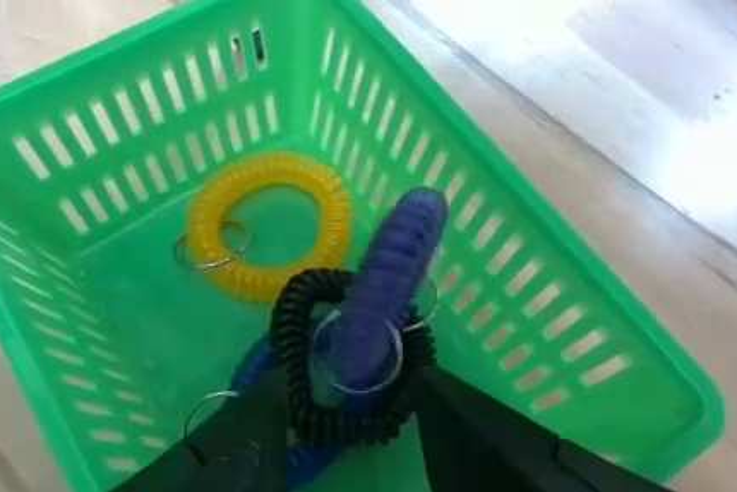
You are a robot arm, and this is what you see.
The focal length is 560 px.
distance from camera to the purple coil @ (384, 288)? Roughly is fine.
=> approx. 5 inches
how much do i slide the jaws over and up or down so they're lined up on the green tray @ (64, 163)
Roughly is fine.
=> 3 inches left, then 2 inches up
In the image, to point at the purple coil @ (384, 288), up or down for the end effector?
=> up
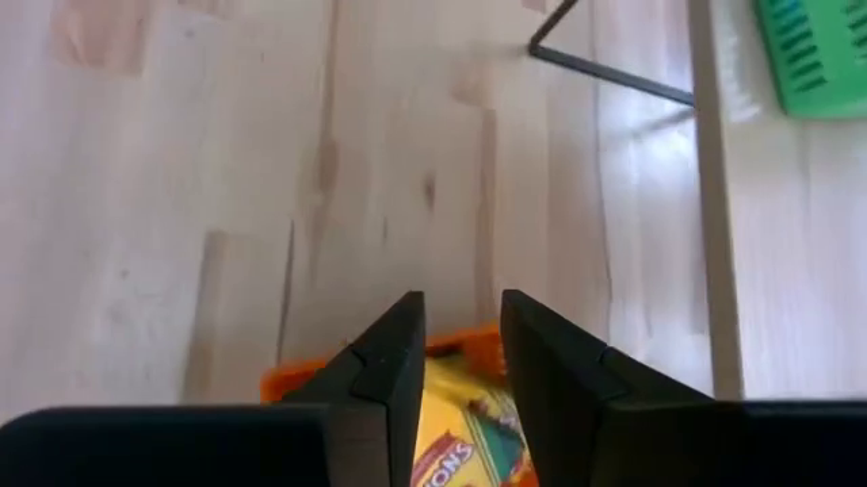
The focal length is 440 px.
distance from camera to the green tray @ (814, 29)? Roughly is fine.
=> approx. 7 inches
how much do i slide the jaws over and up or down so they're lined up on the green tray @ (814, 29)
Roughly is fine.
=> 6 inches right, then 3 inches up
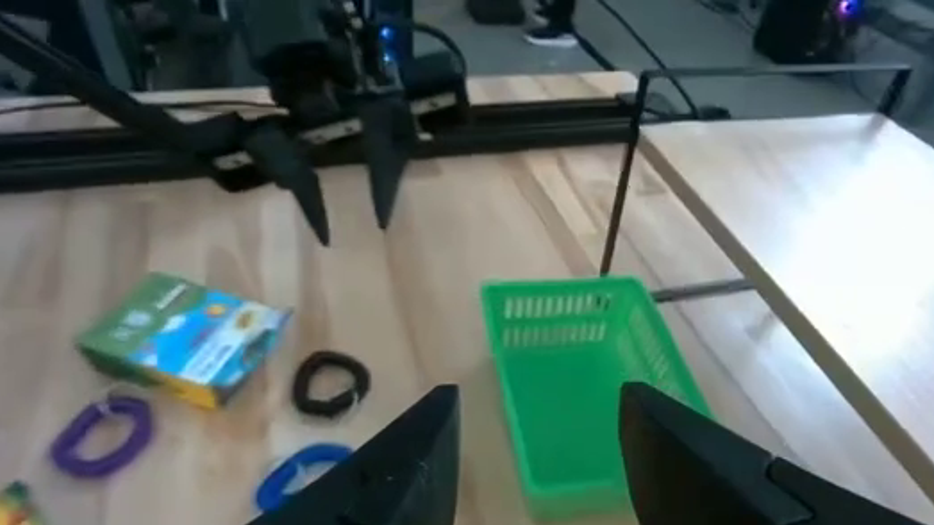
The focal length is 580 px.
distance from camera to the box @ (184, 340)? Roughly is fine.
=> approx. 14 inches
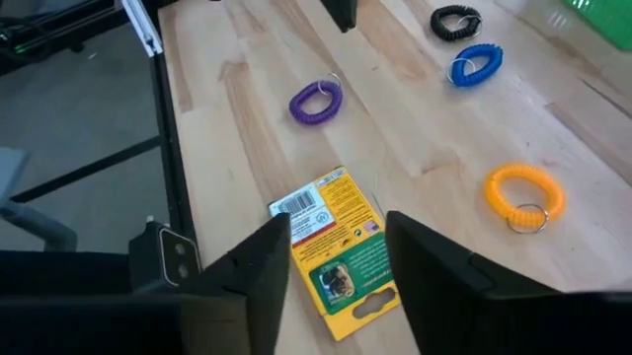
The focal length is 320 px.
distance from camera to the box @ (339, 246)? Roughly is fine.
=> approx. 9 inches
